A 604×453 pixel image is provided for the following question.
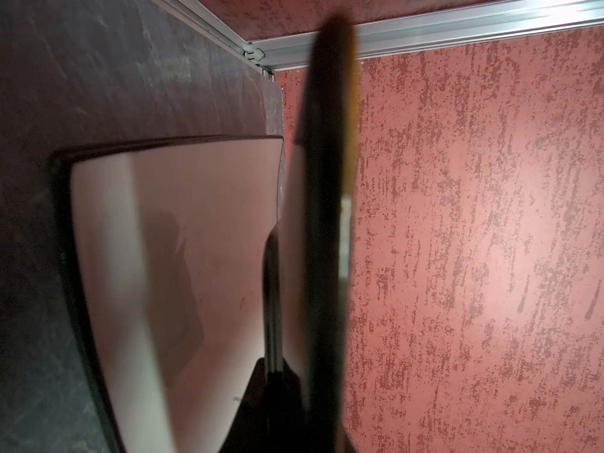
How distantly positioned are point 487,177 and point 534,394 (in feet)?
1.24

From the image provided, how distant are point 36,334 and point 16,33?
0.10 metres

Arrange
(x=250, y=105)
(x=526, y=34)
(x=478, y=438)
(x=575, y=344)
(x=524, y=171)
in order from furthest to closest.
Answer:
(x=478, y=438), (x=575, y=344), (x=524, y=171), (x=526, y=34), (x=250, y=105)

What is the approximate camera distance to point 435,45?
14.12 inches

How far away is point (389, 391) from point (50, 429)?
584mm

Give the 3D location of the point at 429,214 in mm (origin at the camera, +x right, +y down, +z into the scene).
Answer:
(206, -18, 428)

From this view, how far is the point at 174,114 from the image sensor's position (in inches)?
6.03

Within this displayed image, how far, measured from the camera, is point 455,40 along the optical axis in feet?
1.15

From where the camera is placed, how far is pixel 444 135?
1.292 ft

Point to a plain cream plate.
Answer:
(178, 255)

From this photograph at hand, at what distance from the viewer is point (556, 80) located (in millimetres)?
354

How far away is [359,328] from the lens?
1.681ft

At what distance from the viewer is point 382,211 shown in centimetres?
44.0

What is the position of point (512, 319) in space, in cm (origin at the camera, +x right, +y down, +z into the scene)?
(34.9, 14.6, 44.9)

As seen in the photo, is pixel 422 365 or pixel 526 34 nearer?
pixel 526 34

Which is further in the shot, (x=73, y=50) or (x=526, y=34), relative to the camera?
(x=526, y=34)

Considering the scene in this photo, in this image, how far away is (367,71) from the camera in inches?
15.26

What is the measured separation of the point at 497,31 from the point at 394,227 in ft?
0.89
